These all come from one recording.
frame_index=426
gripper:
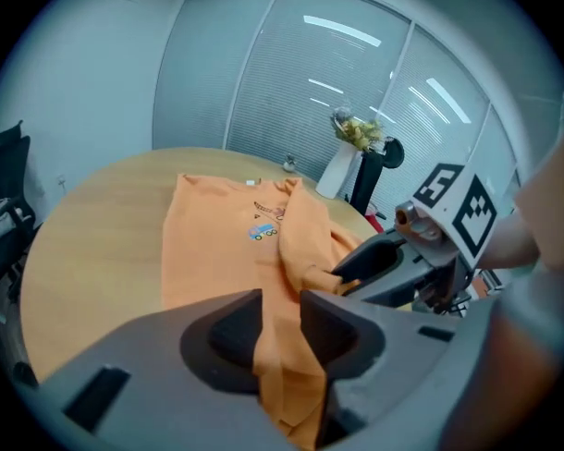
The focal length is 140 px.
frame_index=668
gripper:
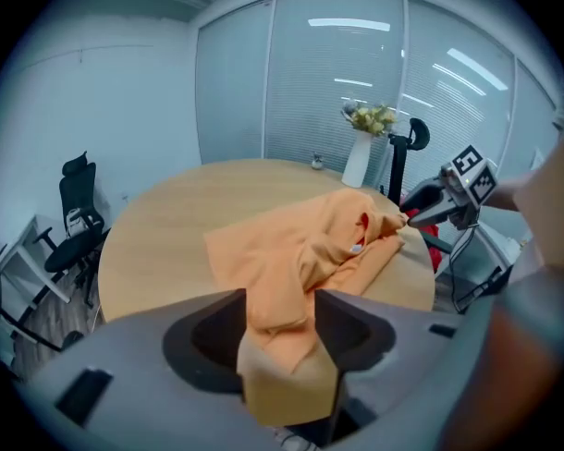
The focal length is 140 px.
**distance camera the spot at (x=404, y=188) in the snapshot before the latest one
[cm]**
98.2 cm

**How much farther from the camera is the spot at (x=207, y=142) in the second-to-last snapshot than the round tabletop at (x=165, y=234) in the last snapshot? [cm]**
87.8 cm

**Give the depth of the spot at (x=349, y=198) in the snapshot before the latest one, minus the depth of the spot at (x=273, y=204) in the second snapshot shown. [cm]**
75.3 cm

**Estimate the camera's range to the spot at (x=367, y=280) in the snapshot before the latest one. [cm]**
12.4 cm

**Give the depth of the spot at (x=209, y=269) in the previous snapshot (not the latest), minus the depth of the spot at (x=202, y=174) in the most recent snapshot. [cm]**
-37.4 cm

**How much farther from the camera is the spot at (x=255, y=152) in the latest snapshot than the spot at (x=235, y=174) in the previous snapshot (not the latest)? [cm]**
90.7 cm

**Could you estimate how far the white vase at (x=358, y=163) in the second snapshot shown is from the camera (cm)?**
50.7 cm

